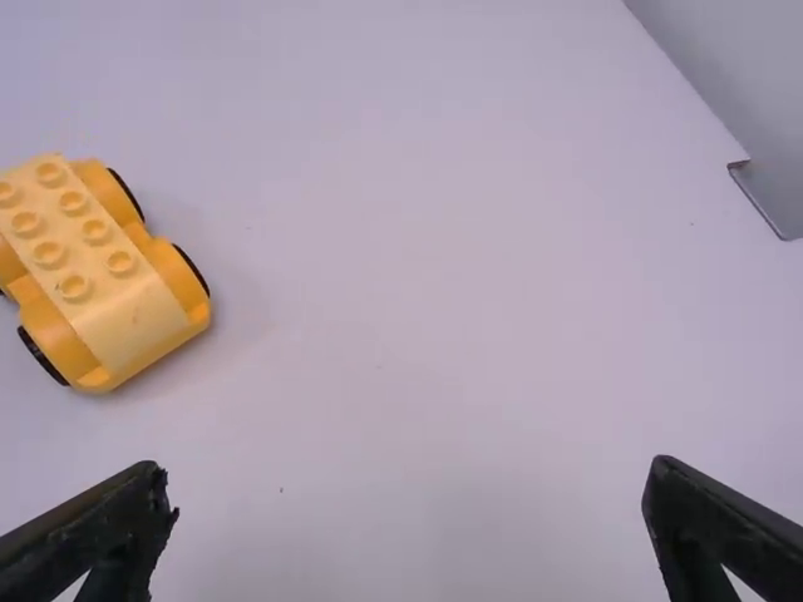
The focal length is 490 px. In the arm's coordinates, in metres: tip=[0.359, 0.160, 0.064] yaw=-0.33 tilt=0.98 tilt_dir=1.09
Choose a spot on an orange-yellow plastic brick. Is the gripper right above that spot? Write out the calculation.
Orange-yellow plastic brick: pixel (107, 294)
Spot straight below the gripper: (348, 533)
Offset right in the image ≈ -0.089 m
Offset up in the image ≈ 0.069 m
Image right, in the arm's axes = (cos(yaw), sin(yaw)) = (cos(-0.33), sin(-0.33)) = (0.946, -0.324)
Image up, in the arm's axes = (-sin(yaw), cos(yaw)) = (0.324, 0.946)
Move = offset right × image right + offset up × image up = -0.089 × (0.946, -0.324) + 0.069 × (0.324, 0.946) = (-0.062, 0.094) m
New position = tip + move = (0.359, 0.160) + (-0.062, 0.094) = (0.297, 0.254) m
Length of the move = √((-0.062)² + 0.094²) = 0.113 m
Lined up (within 0.02 m)? 0.113 ≥ 0.02, so no
